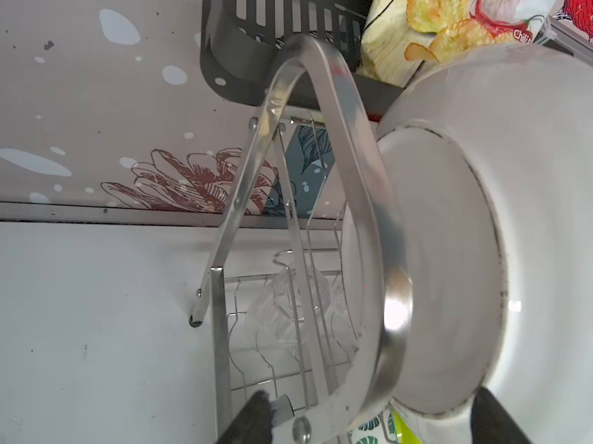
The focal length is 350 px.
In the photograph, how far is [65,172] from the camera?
493 millimetres

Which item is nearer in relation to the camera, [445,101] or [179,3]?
[445,101]

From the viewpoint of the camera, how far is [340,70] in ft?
0.449

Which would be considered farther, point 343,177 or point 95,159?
point 95,159

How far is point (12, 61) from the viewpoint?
14.85 inches

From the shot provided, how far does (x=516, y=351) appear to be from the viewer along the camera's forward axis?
10.5 cm

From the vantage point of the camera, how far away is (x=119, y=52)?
378 mm

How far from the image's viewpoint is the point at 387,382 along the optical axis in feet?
0.353

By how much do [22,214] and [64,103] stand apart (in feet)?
0.524

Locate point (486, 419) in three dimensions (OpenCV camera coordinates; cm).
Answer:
(4.5, 4.4, 7.7)

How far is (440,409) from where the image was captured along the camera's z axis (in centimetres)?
13.6

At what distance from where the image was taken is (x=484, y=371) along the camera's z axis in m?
0.113

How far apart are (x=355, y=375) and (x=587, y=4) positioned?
53.0 cm

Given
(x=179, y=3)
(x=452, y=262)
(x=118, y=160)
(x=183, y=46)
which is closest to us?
(x=452, y=262)

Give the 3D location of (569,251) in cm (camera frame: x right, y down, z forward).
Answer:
(8.4, 0.9, 9.3)

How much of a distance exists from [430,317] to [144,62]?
37.6 centimetres

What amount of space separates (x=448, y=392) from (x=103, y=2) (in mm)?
391

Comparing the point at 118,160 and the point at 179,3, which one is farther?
the point at 118,160

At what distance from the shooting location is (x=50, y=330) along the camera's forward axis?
1.438 ft

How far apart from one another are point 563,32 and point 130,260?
0.595m

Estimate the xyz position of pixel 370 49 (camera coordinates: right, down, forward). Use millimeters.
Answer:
(57, -122, 252)

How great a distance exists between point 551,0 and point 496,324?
0.312 metres

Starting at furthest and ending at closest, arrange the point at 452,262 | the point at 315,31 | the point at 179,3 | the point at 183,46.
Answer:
the point at 183,46 > the point at 179,3 > the point at 315,31 > the point at 452,262
